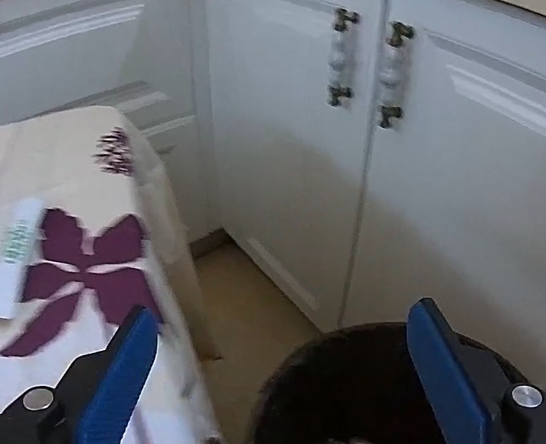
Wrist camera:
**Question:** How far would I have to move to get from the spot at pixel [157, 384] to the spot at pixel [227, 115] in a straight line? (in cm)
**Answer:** About 67.2 cm apart.

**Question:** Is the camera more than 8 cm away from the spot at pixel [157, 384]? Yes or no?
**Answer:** Yes

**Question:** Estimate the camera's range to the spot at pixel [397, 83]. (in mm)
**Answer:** Estimated at 417 mm.

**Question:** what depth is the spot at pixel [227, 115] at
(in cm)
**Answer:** Maybe 78.6 cm.

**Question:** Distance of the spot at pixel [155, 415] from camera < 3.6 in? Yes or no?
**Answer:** No

